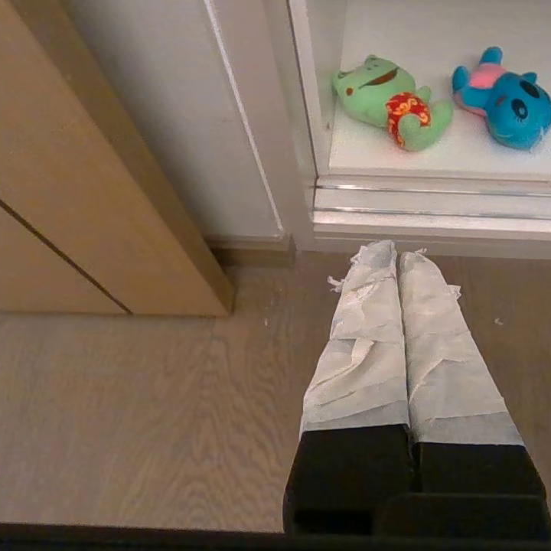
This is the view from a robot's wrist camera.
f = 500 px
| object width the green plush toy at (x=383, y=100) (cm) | 9.9 |
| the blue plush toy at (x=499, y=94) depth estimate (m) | 0.736 |
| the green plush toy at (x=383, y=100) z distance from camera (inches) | 29.8 |
